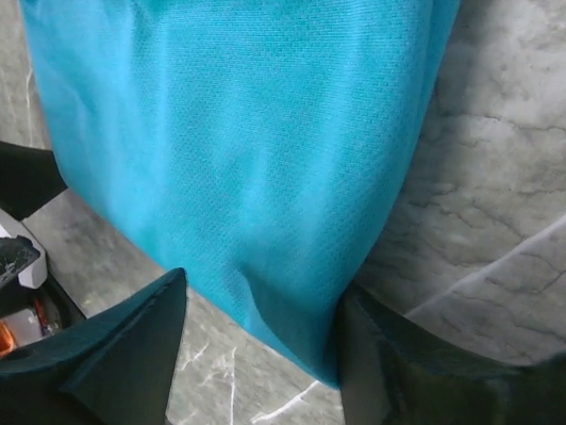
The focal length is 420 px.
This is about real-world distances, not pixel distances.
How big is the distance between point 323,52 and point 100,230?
0.801ft

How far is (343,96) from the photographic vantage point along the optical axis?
0.328ft

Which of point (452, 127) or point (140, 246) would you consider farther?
point (140, 246)

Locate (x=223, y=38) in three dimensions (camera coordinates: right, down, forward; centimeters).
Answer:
(-1.8, -5.1, 12.5)

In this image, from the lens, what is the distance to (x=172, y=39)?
140mm

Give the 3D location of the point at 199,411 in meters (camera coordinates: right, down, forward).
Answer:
(-0.057, 0.135, 0.276)

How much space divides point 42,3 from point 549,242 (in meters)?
0.239

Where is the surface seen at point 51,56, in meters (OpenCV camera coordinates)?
(-0.120, -0.081, 0.215)

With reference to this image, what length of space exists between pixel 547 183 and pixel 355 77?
0.050 meters

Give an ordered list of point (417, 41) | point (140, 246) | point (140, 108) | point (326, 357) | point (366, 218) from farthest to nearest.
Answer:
point (140, 246), point (140, 108), point (326, 357), point (366, 218), point (417, 41)

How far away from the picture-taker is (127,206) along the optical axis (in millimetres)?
200

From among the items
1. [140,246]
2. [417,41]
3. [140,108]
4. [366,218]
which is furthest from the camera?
[140,246]

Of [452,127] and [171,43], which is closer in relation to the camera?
[452,127]

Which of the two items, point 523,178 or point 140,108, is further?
point 140,108

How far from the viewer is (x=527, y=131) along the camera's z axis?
0.314 ft

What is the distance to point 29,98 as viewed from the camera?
0.311 meters

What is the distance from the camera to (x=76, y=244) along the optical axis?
343 millimetres

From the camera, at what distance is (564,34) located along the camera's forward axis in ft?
0.284

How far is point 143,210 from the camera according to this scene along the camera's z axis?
187 mm

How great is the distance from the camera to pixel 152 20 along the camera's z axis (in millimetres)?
145

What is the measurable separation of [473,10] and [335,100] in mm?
36

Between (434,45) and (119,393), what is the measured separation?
0.329ft

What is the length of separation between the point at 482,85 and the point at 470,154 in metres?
0.017
